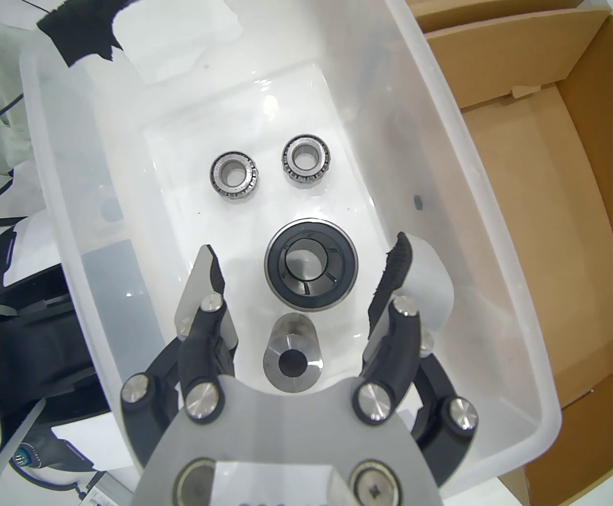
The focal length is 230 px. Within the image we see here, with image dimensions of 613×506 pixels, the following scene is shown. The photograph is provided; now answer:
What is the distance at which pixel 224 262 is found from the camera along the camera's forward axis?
19.2 centimetres

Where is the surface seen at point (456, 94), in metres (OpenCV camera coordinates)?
(0.121, -0.113, 0.166)

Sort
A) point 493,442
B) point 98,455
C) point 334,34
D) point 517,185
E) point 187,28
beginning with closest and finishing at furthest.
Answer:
point 493,442 < point 187,28 < point 334,34 < point 517,185 < point 98,455

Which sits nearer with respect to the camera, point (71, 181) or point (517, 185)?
point (71, 181)

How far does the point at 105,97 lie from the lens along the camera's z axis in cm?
15.7

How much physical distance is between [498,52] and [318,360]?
243 millimetres

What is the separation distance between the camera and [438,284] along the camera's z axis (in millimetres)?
85

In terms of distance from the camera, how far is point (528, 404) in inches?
3.96

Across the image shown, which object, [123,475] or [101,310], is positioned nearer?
[101,310]

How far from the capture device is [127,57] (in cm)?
13.8

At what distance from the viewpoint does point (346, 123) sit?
0.191 m

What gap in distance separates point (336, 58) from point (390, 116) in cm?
7.7

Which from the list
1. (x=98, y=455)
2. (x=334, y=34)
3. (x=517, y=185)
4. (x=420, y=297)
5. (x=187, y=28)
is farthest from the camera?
(x=98, y=455)

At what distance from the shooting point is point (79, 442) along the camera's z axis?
40.1cm

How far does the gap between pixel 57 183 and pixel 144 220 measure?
96mm

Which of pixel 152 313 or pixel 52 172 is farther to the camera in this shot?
pixel 152 313

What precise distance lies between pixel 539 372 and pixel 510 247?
62mm

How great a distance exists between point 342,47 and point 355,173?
0.293 feet

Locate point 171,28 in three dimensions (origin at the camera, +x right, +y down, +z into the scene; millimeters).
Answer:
(-79, -132, 132)

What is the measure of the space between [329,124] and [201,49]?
108 mm

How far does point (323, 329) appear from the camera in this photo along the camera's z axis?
18.8 centimetres

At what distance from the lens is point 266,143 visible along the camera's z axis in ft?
0.642

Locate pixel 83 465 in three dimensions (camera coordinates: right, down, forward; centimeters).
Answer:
(-44.4, 46.4, 40.3)
